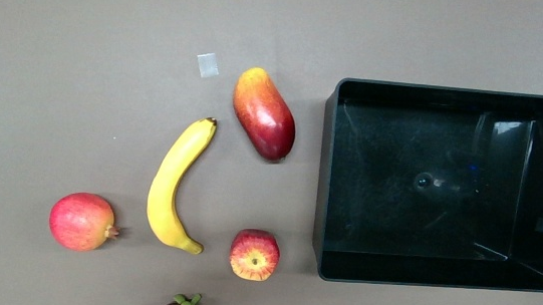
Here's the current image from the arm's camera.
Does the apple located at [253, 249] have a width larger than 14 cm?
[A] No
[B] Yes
[A] No

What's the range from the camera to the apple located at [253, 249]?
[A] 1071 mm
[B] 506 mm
[B] 506 mm

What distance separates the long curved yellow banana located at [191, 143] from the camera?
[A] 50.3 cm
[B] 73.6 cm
[A] 50.3 cm

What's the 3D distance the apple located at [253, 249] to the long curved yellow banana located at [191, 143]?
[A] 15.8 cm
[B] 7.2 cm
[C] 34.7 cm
[A] 15.8 cm

